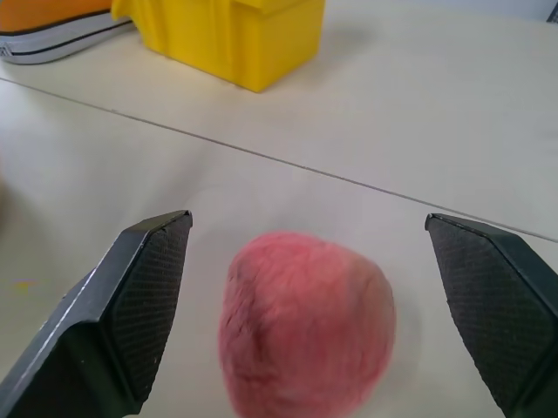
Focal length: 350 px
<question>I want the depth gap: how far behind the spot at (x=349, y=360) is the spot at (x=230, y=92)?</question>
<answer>18.1 cm</answer>
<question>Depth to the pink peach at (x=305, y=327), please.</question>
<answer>9.7 cm</answer>
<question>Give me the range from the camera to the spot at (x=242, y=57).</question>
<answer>26.8 cm</answer>
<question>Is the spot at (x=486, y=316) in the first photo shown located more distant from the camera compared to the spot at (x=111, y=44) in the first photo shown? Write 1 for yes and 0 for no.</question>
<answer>0</answer>
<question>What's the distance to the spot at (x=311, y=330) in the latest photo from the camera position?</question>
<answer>9.8 cm</answer>
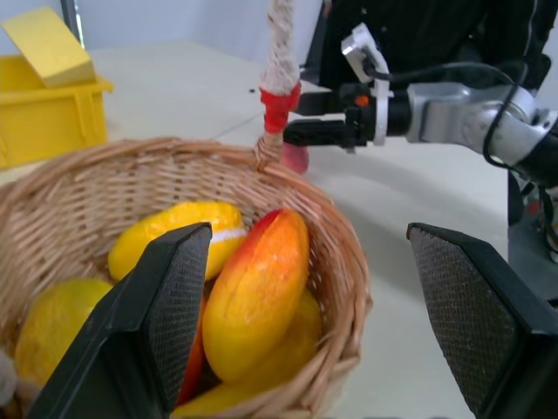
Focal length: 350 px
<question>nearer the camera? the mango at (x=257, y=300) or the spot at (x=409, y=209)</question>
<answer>the mango at (x=257, y=300)</answer>
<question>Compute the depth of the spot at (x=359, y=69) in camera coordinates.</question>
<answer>34.8 cm</answer>
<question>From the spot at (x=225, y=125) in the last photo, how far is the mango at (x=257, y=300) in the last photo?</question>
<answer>37.0 cm</answer>
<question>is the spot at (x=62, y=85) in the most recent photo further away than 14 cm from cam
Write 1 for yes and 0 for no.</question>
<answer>1</answer>
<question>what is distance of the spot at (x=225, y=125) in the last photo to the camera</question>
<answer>50.4 cm</answer>
